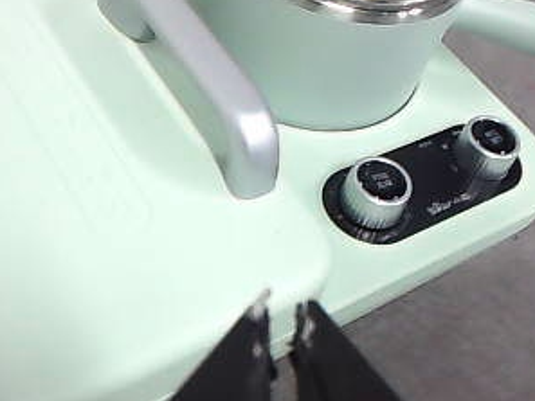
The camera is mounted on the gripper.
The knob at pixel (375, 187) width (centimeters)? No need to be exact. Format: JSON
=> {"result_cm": 3}
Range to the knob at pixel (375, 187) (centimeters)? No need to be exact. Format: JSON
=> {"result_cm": 41}
